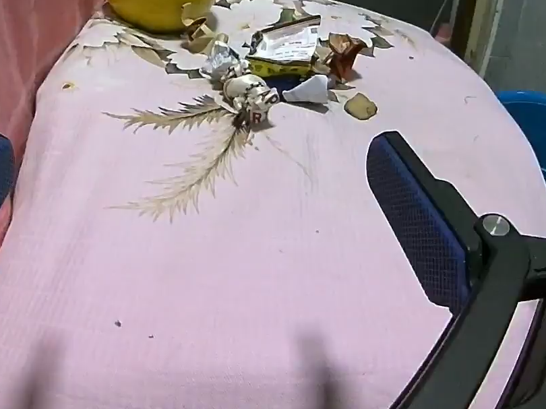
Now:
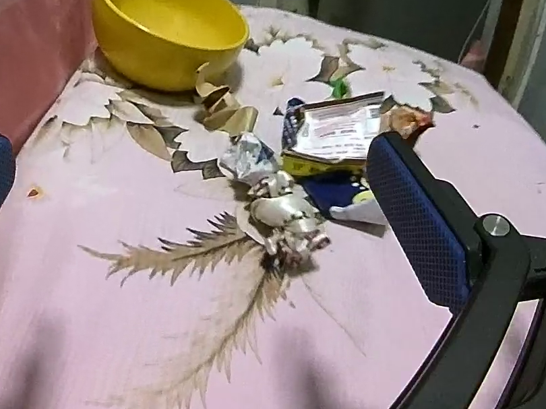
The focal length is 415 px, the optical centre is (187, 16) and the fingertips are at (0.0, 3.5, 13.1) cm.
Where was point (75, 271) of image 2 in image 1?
[98, 133]
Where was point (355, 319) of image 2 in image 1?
[306, 159]
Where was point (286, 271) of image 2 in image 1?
[251, 128]
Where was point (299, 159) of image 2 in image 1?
[259, 61]
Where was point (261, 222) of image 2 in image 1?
[231, 98]
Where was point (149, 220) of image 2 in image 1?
[152, 98]
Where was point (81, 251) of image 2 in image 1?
[104, 116]
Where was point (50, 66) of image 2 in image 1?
[71, 11]
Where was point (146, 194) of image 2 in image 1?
[149, 84]
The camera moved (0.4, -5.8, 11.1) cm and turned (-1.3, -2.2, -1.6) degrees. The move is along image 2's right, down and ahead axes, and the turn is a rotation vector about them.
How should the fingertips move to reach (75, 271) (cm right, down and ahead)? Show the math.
In image 1: (98, 133)
Lens distortion: too large to triangulate
Estimated depth ≈ 17.6 cm
Right of the camera ≈ -5.7 cm
Down from the camera ≈ 13.0 cm
Offset = (right, down, depth) − fingertips = (-5.7, 13.0, 17.6) − (0.0, 3.5, 13.1) = (-5.7, 9.5, 4.5) cm
Between the fingers? no
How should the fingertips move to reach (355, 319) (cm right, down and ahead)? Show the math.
In image 1: (306, 159)
Lens distortion: too large to triangulate
Estimated depth ≈ 15.5 cm
Right of the camera ≈ 8.5 cm
Down from the camera ≈ 15.3 cm
Offset = (right, down, depth) − fingertips = (8.5, 15.3, 15.5) − (0.0, 3.5, 13.1) = (8.5, 11.8, 2.4) cm
Between the fingers? no
